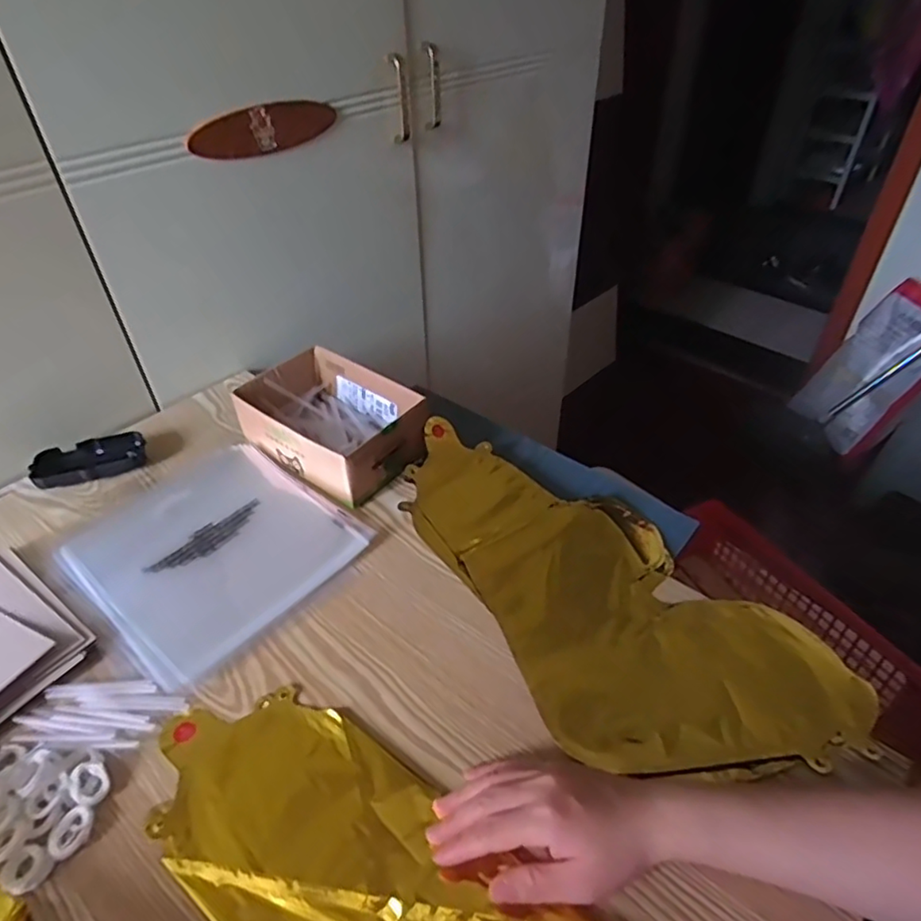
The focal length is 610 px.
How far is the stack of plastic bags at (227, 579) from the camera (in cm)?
57.7
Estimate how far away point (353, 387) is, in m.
0.628
